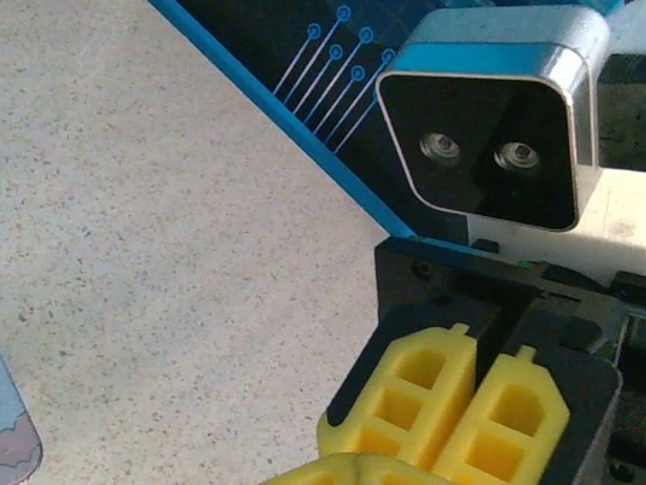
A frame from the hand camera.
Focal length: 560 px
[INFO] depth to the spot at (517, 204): 12 centimetres
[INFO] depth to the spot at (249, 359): 41 centimetres
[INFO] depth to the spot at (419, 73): 11 centimetres
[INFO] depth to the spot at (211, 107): 61 centimetres
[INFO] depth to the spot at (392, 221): 69 centimetres
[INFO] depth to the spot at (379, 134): 69 centimetres
